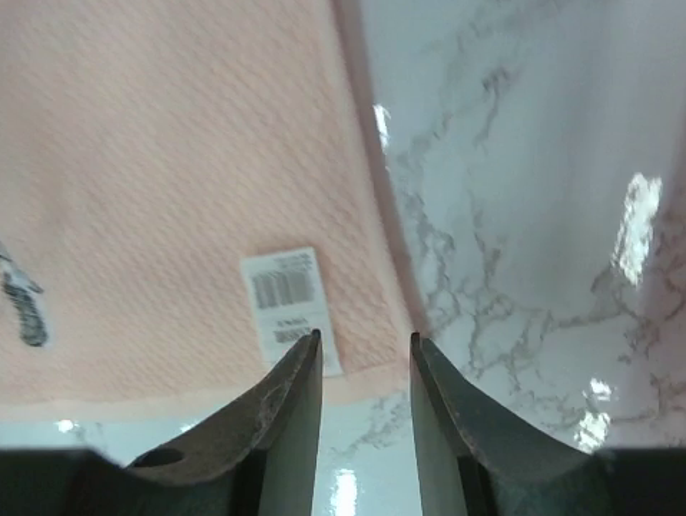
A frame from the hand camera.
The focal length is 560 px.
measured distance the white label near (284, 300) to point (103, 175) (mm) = 95
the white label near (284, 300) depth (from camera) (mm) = 223
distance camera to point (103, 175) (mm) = 241
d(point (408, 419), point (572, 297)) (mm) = 78
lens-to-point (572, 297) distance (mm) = 182
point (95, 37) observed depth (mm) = 227
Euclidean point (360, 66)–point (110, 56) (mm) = 105
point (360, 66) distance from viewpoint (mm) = 190
